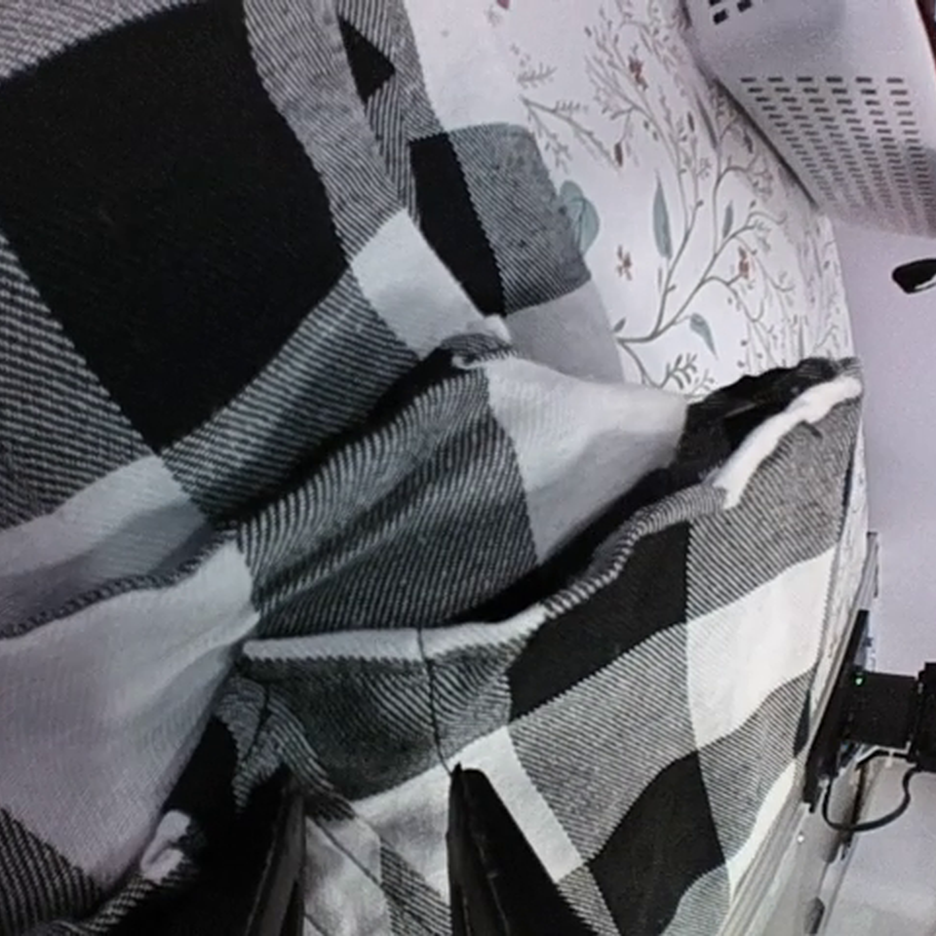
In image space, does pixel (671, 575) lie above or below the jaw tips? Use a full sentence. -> Pixel (671, 575) appears above the jaw tips in the picture.
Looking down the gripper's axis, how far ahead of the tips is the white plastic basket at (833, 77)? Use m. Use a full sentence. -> Ignoring sideways offset, the white plastic basket at (833, 77) is ahead of the fingertips along the gripper's axis by 0.189 metres.
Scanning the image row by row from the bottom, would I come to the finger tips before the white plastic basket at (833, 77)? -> Yes.
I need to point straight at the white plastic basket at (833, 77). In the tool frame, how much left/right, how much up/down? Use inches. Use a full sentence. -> In the tool frame, pointing the fingers straight at the white plastic basket at (833, 77) calls for a shift of 7.5 inches to the right and 5.7 inches up.
